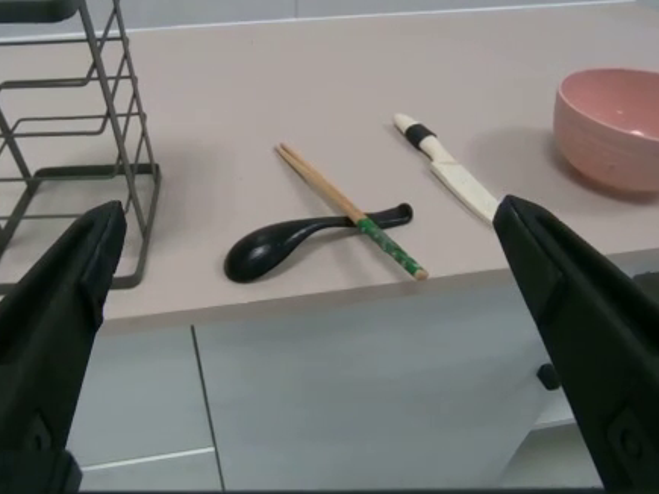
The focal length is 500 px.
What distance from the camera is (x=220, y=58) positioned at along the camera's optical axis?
2.214 feet

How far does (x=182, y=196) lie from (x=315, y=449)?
1.014ft

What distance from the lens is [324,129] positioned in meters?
0.53

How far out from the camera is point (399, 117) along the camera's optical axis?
1.760ft

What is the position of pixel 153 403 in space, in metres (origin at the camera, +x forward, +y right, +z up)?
(0.419, -0.154, -0.137)

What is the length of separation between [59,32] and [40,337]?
81.2 centimetres

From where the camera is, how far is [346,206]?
0.39 meters

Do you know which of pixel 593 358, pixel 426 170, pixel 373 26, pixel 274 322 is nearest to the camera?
pixel 593 358

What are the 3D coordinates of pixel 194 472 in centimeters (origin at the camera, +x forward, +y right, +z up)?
(52.1, -14.6, -24.2)

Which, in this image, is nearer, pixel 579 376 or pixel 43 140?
pixel 579 376

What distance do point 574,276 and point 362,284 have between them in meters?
0.26

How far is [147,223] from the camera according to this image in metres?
0.39

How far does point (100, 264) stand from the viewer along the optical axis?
0.349 feet

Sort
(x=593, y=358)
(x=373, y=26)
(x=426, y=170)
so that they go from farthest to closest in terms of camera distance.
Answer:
(x=373, y=26)
(x=426, y=170)
(x=593, y=358)

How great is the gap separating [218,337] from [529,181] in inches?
12.33

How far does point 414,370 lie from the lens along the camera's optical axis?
471mm

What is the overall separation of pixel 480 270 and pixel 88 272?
32.3 centimetres

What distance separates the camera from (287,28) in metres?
0.78

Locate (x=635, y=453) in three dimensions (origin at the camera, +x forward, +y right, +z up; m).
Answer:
(0.085, 0.049, -0.033)

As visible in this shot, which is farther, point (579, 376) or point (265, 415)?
point (265, 415)

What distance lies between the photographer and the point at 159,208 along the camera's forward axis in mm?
414

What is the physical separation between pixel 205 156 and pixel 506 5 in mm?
671

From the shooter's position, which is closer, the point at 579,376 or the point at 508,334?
the point at 579,376
